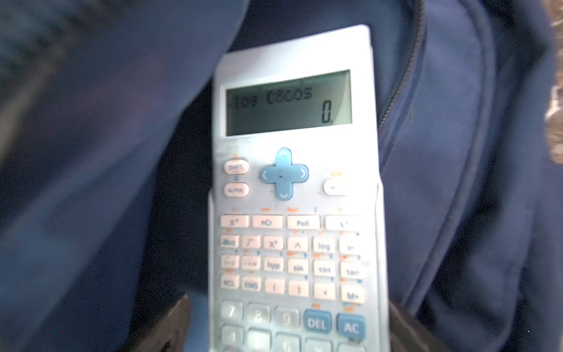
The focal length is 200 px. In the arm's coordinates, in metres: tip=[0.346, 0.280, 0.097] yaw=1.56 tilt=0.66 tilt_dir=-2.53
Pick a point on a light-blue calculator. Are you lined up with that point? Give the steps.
Light-blue calculator: pixel (292, 182)
Where the gripper would land if lowered straight down: (277, 289)
Error right in the picture ≈ 0.012 m
Error up in the picture ≈ 0.047 m
Picture right, in the arm's axes = (cos(yaw), sin(yaw)) = (cos(1.56), sin(1.56)) = (0.011, 1.000)
Picture up, in the arm's axes = (-sin(yaw), cos(yaw)) = (-1.000, 0.011)
Move = error right * picture right + error up * picture up = 0.012 * (0.011, 1.000) + 0.047 * (-1.000, 0.011) = (-0.047, 0.013) m
Goal = tip + move = (0.346, 0.280) + (-0.047, 0.013) = (0.299, 0.293) m
Distance to move = sqrt((-0.047)^2 + 0.013^2) = 0.049 m
Lined up (within 0.02 m)? 0.049 >= 0.02, so no
